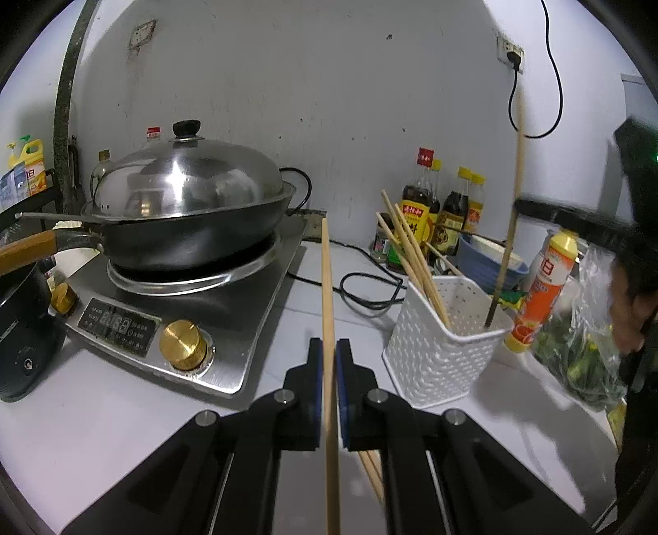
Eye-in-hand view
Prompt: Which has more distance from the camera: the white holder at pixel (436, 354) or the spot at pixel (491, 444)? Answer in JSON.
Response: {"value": "white holder at pixel (436, 354)"}

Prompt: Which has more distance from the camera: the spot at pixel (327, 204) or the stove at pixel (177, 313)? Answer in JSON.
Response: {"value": "spot at pixel (327, 204)"}

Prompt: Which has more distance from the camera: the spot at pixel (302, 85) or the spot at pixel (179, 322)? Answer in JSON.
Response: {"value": "spot at pixel (302, 85)"}

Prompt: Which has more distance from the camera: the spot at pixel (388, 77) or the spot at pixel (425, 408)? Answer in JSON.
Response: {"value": "spot at pixel (388, 77)"}

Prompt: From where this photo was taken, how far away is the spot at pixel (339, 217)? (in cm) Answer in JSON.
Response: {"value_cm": 59.4}

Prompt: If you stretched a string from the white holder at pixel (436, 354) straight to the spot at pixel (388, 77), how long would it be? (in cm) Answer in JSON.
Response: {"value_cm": 55.5}

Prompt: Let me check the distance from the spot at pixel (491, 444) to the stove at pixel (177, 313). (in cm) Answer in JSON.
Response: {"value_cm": 26.6}

